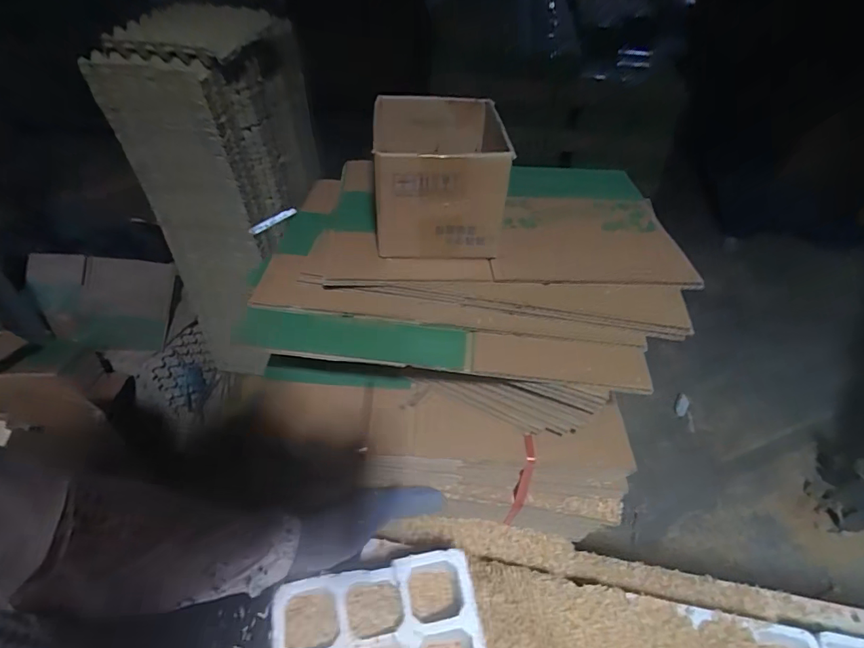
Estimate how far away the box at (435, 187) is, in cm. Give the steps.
Opposite edges: (444, 97), (444, 258)
True span ≈ 18.5 cm
Span in pixels = 258 - 97 = 161 px
Focal length ≈ 470 px
Distance = focal length · true span / span in pixels = 470 · 18.5 / 161 = 54.0 cm
